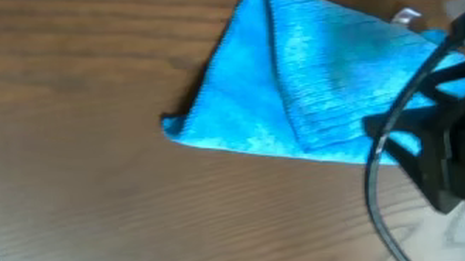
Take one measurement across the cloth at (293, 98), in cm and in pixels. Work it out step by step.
True size ≈ 13.0 cm
Opposite edges: (276, 155), (325, 0)
Size in the image = sqrt((325 - 276)^2 + (155 - 0)^2) = 163 px
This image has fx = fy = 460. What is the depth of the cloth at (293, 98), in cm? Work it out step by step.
Distance from the camera = focal length * true size / size in the image = 460 * 13.0 / 163 = 36.7 cm
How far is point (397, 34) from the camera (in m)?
0.405
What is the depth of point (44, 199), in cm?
28.7
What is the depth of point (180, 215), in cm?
33.1
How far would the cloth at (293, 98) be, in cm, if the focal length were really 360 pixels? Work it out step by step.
Distance from the camera = focal length * true size / size in the image = 360 * 13.0 / 163 = 28.7 cm
